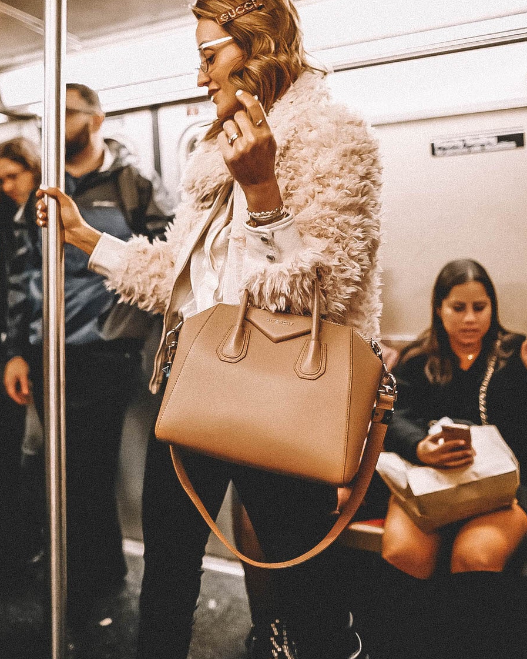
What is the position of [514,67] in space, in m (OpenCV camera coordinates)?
(0.80, -0.83, 1.66)

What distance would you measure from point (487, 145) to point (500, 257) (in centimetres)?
38

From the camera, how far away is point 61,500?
1.41 meters

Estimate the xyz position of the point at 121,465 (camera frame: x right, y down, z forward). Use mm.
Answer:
(-652, 622, 2437)

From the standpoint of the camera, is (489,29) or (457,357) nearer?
(489,29)

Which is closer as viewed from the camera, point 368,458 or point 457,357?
point 368,458

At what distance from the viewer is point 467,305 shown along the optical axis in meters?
1.87

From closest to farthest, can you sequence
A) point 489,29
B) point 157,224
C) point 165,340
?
point 165,340, point 489,29, point 157,224

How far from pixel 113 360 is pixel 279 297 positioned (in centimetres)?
146

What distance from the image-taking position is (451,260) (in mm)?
1889

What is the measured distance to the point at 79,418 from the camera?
7.58 feet

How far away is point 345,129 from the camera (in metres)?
1.07

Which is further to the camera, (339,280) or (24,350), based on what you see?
(24,350)

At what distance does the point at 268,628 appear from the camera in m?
1.62

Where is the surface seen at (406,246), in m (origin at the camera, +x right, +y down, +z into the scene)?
(0.53, -0.31, 1.96)

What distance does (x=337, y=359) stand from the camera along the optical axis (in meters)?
1.00

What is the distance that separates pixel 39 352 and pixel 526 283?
1.95 metres

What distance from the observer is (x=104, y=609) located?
208 centimetres

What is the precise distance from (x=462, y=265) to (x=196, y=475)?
47.5 inches

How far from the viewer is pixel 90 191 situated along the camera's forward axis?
2.24 metres

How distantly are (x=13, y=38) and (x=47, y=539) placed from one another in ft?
5.98

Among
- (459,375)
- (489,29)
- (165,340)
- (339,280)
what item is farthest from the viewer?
(459,375)

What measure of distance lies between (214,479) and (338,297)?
1.75 feet
